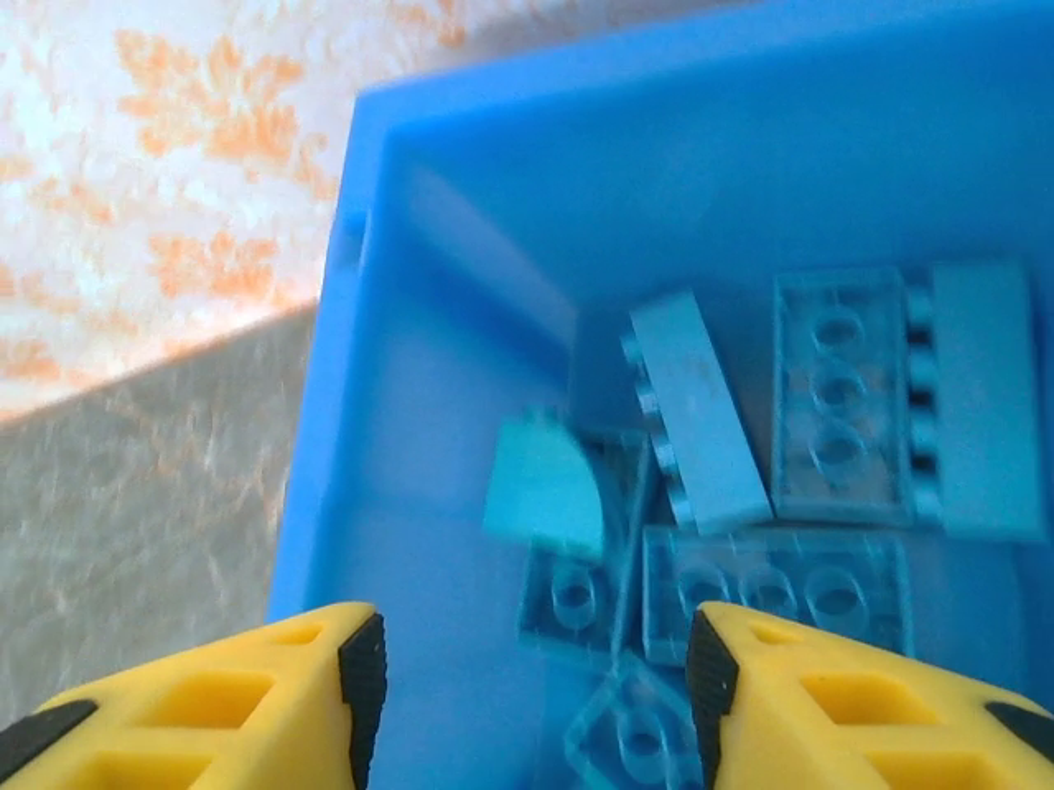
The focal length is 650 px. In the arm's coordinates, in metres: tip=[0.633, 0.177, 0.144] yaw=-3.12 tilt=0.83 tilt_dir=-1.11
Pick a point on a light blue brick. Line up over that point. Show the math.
Light blue brick: pixel (580, 604)
Where the gripper would land: (678, 604)
Offset right in the picture: about -0.028 m
Offset up in the picture: about 0.000 m
Picture right, in the arm's axes = (cos(yaw), sin(yaw)) = (cos(-3.12), sin(-3.12)) = (-1.000, -0.022)
Picture up, in the arm's axes = (-sin(yaw), cos(yaw)) = (0.022, -1.000)
Move = offset right * picture right + offset up * picture up = -0.028 * (-1.000, -0.022) + 0.000 * (0.022, -1.000) = (0.028, 0.001) m
Target = tip + move = (0.633, 0.177) + (0.028, 0.001) = (0.661, 0.178) m
Length of the move = sqrt(0.028^2 + 0.001^2) = 0.028 m
Lined up already (within 0.02 m)? 0.028 >= 0.02, so no
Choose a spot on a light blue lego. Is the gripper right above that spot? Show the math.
Light blue lego: pixel (704, 456)
Where the gripper would land: (678, 604)
Offset right in the picture: about 0.011 m
Offset up in the picture: about 0.038 m
Picture right, in the arm's axes = (cos(yaw), sin(yaw)) = (cos(-3.12), sin(-3.12)) = (-1.000, -0.022)
Picture up, in the arm's axes = (-sin(yaw), cos(yaw)) = (0.022, -1.000)
Move = offset right * picture right + offset up * picture up = 0.011 * (-1.000, -0.022) + 0.038 * (0.022, -1.000) = (-0.010, -0.038) m
Target = tip + move = (0.633, 0.177) + (-0.010, -0.038) = (0.623, 0.139) m
Length of the move = sqrt((-0.010)^2 + (-0.038)^2) = 0.039 m
Lined up (within 0.02 m)? 0.039 >= 0.02, so no
